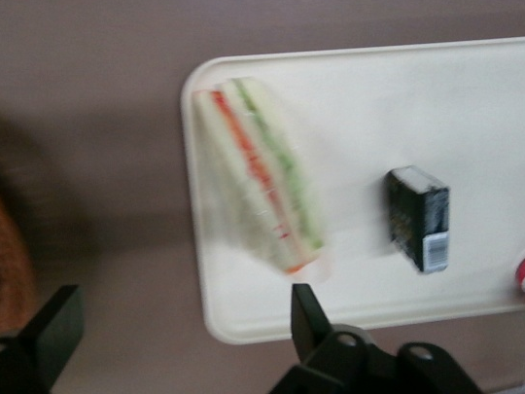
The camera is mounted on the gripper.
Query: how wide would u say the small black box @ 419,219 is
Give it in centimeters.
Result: 5.4 centimetres
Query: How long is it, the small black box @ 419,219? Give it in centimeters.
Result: 8.4 centimetres
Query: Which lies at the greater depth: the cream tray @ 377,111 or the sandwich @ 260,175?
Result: the cream tray
